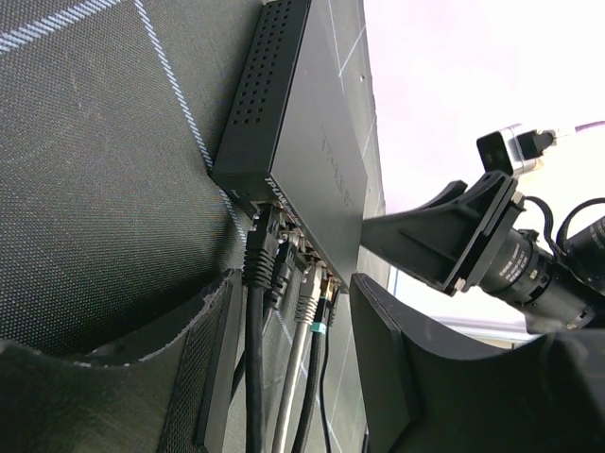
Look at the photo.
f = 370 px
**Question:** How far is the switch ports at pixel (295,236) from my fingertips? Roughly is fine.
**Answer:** about 0.03 m

